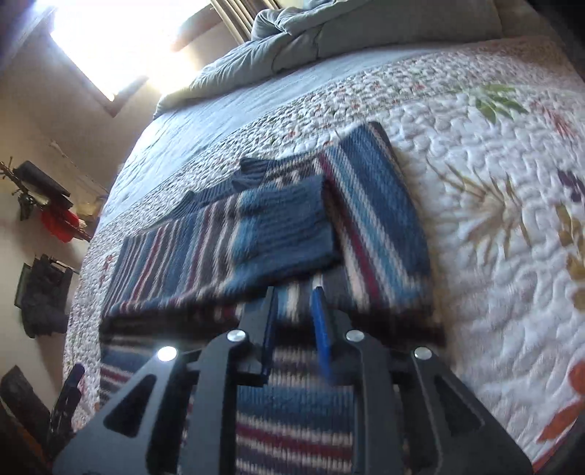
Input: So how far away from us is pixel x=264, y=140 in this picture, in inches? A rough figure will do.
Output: 13in
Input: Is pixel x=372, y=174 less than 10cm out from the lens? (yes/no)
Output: No
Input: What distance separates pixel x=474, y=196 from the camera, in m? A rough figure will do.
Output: 0.13m
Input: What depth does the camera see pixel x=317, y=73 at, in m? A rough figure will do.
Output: 0.40m
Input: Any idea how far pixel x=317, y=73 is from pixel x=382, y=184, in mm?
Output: 418mm
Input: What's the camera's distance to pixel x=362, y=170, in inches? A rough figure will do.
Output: 7in
